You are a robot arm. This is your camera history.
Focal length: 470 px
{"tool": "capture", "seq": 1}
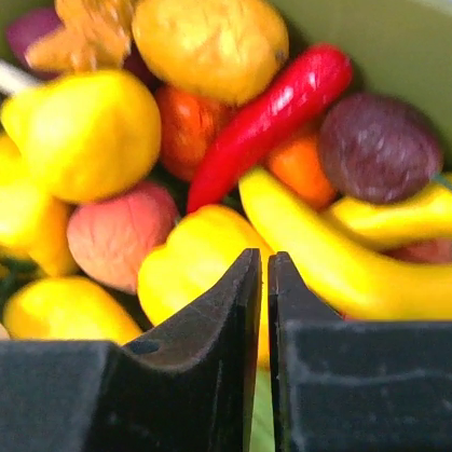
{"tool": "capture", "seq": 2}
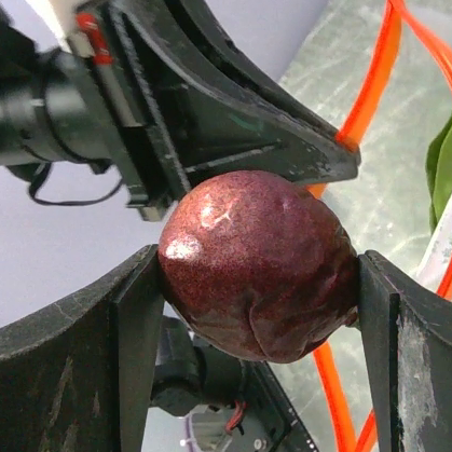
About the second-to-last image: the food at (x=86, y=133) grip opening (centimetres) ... 7.3
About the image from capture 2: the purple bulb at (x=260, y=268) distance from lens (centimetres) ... 12.0
